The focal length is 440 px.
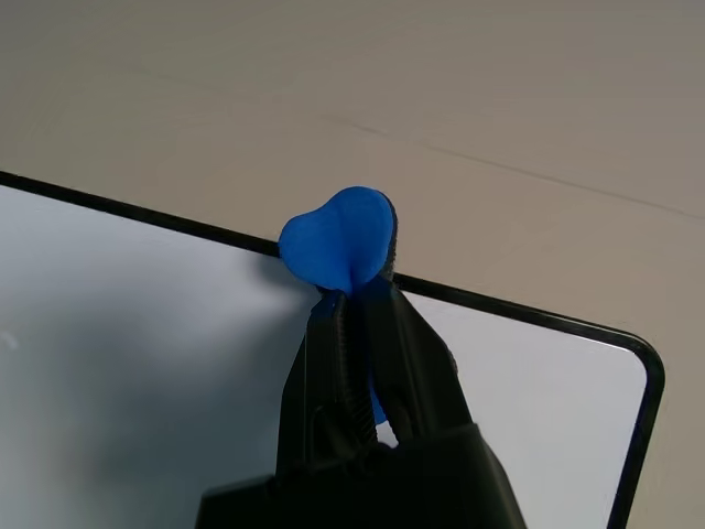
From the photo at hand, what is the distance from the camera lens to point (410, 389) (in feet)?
0.258

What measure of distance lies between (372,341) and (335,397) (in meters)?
0.016

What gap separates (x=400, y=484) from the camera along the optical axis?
0.194ft

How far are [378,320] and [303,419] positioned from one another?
2.8 centimetres

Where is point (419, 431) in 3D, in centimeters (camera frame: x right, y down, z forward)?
(1.2, 2.8, 7.3)

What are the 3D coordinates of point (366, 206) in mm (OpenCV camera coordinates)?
(6, -17, 125)

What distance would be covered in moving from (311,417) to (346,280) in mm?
46

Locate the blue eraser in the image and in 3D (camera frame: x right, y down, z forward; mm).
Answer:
(336, 236), at (-3, -8, 125)

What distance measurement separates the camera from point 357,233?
0.123 meters

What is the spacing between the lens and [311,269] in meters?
0.124

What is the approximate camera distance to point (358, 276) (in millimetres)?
119

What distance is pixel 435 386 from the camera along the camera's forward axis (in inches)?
3.13

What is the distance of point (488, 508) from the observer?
55mm

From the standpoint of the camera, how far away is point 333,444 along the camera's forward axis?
0.079 metres
